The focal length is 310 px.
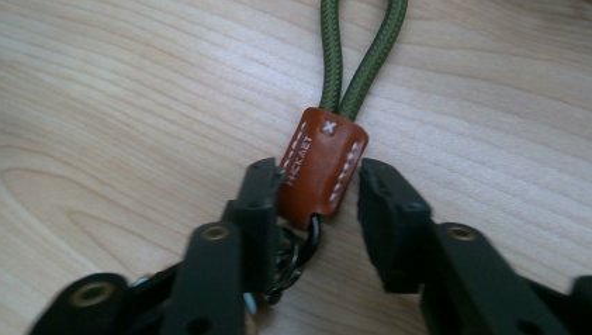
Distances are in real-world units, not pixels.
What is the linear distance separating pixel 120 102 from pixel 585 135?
0.17 meters

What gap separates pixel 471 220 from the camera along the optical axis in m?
0.10

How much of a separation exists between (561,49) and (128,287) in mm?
149

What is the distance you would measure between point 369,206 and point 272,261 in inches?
1.17

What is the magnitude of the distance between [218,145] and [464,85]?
0.09 metres

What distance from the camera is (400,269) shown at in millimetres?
74

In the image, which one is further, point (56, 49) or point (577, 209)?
point (56, 49)

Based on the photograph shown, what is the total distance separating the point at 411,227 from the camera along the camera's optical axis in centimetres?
7.0

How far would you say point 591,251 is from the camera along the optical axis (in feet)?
0.33

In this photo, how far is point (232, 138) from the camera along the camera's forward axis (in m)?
0.12

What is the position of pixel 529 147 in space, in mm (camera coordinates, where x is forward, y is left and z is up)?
(105, -81, 7)

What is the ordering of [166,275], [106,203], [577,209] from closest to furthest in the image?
[166,275], [577,209], [106,203]

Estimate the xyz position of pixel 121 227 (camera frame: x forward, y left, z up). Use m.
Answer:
(0.122, 0.070, -0.024)

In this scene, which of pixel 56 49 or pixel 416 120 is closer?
pixel 416 120

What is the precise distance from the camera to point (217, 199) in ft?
0.39

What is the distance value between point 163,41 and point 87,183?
6.8 cm

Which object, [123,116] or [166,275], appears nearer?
[166,275]

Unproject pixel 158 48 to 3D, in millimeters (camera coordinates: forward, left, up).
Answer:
(128, 58, 50)

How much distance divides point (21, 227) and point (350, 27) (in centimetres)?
15.9

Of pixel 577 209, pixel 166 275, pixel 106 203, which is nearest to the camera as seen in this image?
pixel 166 275

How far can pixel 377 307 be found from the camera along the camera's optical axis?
107mm

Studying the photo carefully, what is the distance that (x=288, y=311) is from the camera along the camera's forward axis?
4.36 inches

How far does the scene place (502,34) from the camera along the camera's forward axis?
11.0 centimetres
